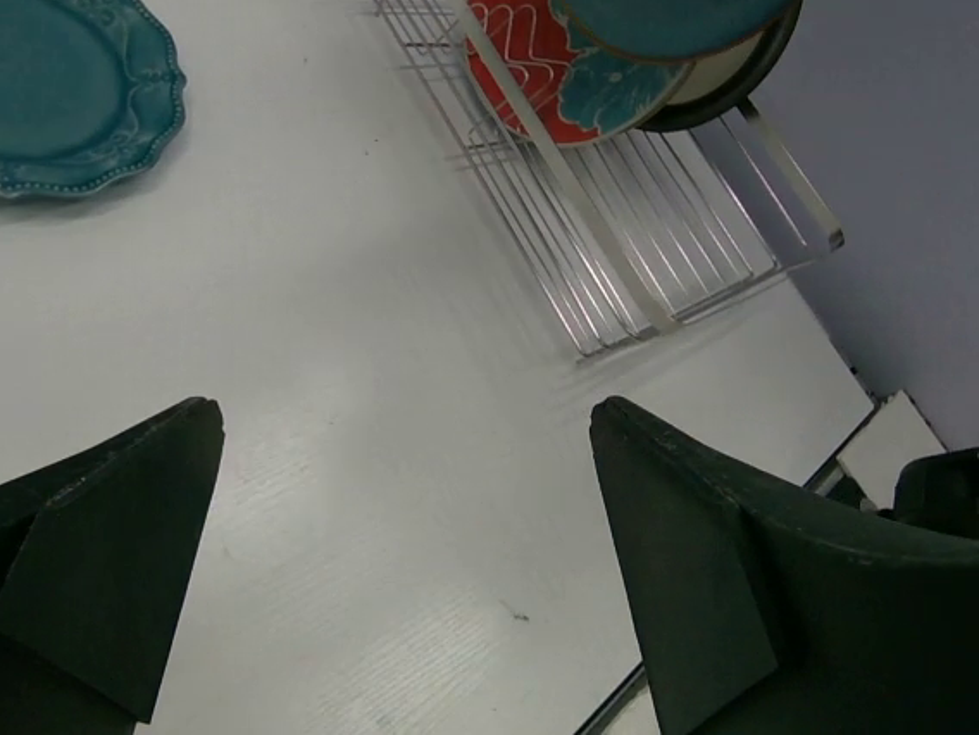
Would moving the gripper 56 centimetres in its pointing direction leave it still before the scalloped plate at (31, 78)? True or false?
false

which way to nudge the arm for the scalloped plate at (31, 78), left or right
Left for the scalloped plate at (31, 78).

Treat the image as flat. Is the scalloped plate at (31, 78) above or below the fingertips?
In the image, the scalloped plate at (31, 78) is above the fingertips.

